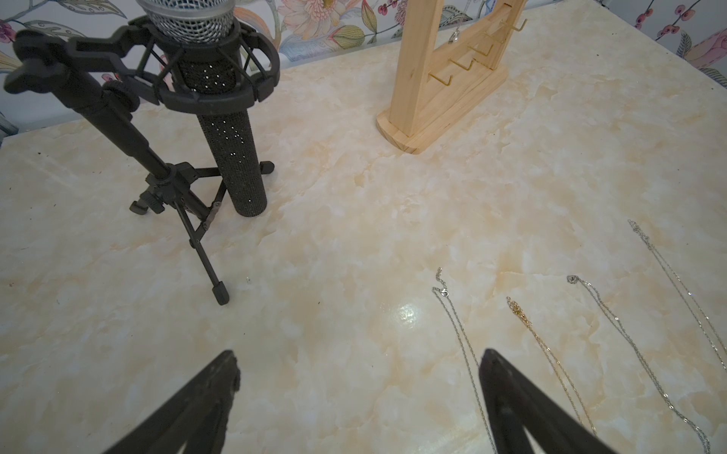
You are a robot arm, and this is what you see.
Prompt: When adding a border on one side to centre the microphone tripod at pixel (102, 112), which side is left without a border, left or right?
Response: right

Prompt: After exchanging the two side halves of this picture, would the left half contain the microphone tripod at pixel (102, 112)?
Response: no

